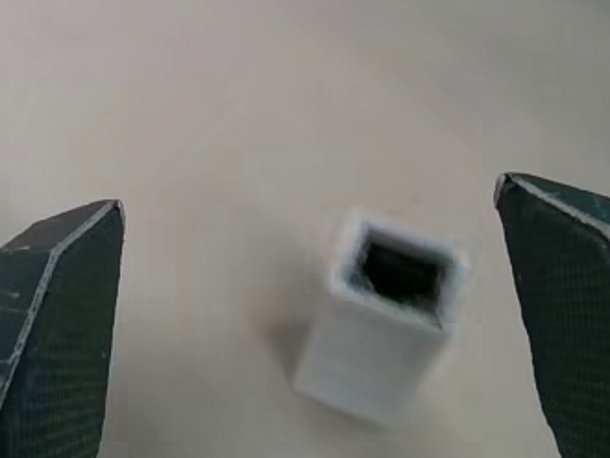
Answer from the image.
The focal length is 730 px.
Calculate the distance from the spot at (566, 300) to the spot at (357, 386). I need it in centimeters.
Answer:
5.0 centimeters.
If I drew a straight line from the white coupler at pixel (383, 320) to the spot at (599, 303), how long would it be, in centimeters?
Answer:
3.8 centimeters.
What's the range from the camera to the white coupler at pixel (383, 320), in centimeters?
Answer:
11.0 centimeters.
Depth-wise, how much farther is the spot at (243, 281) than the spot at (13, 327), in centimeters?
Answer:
8.4 centimeters.
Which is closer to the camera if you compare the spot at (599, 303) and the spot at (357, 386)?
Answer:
The spot at (599, 303).
